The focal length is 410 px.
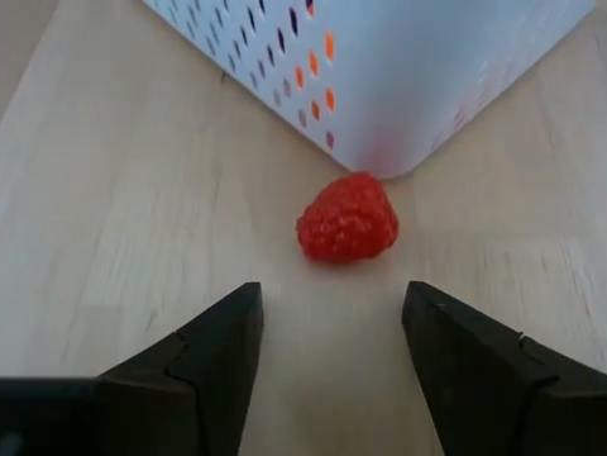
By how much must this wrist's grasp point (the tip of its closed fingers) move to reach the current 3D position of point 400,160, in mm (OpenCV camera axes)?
(19, -39, 6)

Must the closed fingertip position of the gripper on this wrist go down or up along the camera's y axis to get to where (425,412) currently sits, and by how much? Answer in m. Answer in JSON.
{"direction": "down", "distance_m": 0.023}

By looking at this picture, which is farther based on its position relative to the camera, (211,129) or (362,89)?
(211,129)

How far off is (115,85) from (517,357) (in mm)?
146

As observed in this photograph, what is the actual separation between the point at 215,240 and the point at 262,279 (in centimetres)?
1.8

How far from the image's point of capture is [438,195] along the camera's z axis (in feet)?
0.40

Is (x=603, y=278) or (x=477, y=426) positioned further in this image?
(x=603, y=278)

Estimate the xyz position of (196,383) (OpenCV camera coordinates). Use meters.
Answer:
(-0.015, 0.022, 0.058)

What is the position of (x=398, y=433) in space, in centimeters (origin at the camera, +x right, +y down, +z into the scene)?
(2.2, 4.7, 9.4)

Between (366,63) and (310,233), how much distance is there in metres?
0.04

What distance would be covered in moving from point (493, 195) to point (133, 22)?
0.483ft

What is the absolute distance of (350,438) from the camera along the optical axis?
0.09 meters

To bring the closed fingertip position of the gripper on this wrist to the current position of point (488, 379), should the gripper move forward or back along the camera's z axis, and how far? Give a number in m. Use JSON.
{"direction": "back", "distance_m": 0.043}

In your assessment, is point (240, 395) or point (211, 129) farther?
point (211, 129)

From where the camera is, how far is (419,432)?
0.09m

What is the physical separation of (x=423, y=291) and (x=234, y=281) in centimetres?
4.8

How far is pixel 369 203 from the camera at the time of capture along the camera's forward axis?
0.10 meters

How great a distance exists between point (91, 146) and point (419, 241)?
106 mm

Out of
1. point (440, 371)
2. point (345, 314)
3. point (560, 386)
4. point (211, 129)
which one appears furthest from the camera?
point (211, 129)

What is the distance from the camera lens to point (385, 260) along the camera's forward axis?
4.44 inches

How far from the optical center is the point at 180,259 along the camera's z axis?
11.3 centimetres

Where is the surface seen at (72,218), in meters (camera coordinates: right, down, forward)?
(-0.068, -0.003, 0.118)

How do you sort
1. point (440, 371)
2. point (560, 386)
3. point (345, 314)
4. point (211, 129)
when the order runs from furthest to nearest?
1. point (211, 129)
2. point (345, 314)
3. point (440, 371)
4. point (560, 386)

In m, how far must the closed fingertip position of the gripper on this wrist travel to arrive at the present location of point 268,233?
0.03

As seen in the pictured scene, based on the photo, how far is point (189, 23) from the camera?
13.6 cm

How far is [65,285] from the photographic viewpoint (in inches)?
4.28

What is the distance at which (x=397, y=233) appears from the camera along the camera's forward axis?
0.12 m
